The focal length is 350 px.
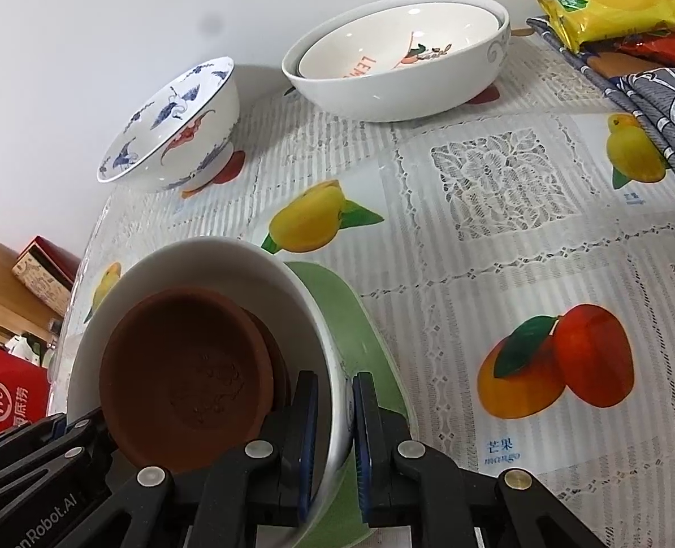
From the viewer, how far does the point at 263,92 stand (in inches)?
15.02

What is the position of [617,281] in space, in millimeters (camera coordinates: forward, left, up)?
(141, -148, -1)

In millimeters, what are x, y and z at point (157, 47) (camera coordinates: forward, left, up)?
(309, 211, 273)

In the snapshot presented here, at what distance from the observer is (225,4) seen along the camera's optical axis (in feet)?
0.926

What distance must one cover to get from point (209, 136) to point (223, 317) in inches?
8.50

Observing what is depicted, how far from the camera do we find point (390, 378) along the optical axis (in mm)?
128

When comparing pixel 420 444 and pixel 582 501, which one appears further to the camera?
pixel 582 501

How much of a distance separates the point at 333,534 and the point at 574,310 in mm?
150

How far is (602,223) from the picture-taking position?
0.521 feet

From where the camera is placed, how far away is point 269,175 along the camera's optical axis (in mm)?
289

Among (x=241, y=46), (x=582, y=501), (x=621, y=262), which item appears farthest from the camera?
(x=241, y=46)

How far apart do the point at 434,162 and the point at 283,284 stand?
0.156 metres

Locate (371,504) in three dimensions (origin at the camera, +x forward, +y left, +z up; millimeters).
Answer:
(62, -7, -48)

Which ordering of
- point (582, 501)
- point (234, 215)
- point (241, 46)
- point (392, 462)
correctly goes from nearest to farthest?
point (392, 462) → point (582, 501) → point (234, 215) → point (241, 46)

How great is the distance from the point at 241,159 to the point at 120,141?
16.0 cm

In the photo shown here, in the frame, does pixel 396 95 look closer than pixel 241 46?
Yes

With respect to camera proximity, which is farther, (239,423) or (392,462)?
(239,423)

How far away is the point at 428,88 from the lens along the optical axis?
0.201 metres

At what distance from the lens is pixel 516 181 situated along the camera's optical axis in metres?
0.196

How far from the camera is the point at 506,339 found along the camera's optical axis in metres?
0.154

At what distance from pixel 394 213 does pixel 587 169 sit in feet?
0.447

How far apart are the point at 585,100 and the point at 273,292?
286 millimetres

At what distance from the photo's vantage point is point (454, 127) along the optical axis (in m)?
0.228
